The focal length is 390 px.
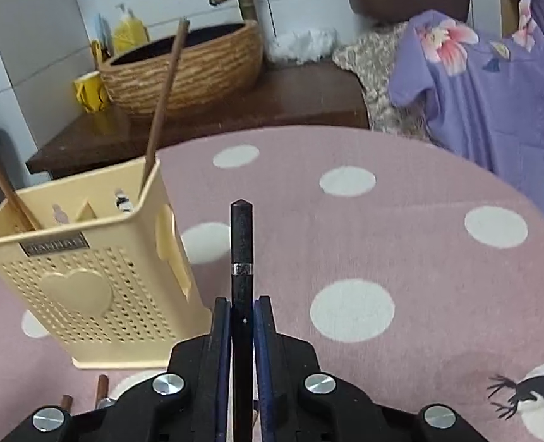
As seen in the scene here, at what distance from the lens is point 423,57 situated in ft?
1.920

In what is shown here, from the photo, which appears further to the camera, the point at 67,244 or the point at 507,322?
the point at 507,322

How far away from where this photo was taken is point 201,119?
74.9cm

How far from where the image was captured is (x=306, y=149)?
0.567 metres

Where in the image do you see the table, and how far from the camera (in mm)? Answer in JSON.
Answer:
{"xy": [398, 245], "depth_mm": 370}

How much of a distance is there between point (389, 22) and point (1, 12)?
37.48 inches

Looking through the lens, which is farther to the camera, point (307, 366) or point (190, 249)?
point (190, 249)

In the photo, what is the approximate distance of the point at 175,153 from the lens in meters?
0.643

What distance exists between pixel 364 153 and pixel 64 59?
3.031 ft

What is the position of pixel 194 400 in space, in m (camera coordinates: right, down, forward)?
(-0.016, 0.039, 0.076)

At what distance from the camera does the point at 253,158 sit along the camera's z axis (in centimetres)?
57.5

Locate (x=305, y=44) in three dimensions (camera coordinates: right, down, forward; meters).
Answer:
(0.095, -0.468, 0.961)

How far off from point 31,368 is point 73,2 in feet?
3.684

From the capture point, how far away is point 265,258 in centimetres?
39.2

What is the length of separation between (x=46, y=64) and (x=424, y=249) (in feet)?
3.385

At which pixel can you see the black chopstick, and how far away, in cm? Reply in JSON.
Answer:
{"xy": [241, 257], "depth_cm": 13.0}

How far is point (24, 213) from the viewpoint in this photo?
0.271 metres

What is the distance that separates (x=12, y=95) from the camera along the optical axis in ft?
2.537

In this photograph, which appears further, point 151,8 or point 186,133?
point 151,8
